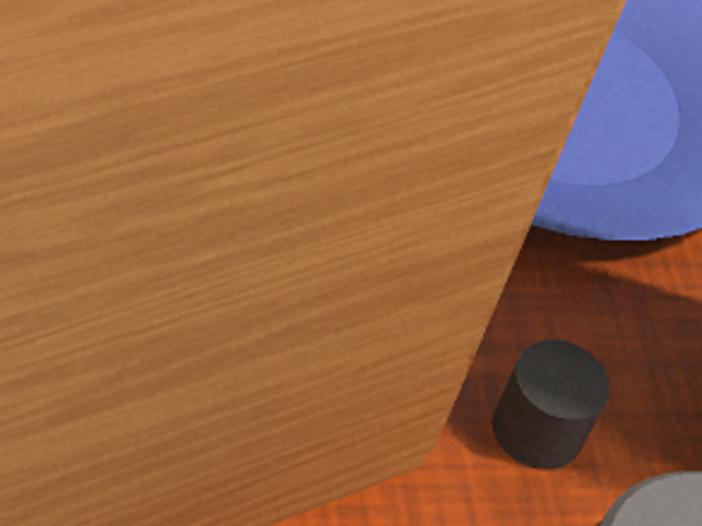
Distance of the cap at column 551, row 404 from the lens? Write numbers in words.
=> Fifty-seven centimetres
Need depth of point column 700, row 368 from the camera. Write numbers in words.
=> Sixty-two centimetres
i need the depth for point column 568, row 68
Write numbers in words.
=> Forty-four centimetres
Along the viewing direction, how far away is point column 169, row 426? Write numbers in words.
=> Forty-eight centimetres
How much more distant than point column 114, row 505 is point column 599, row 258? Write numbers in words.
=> Fifteen centimetres
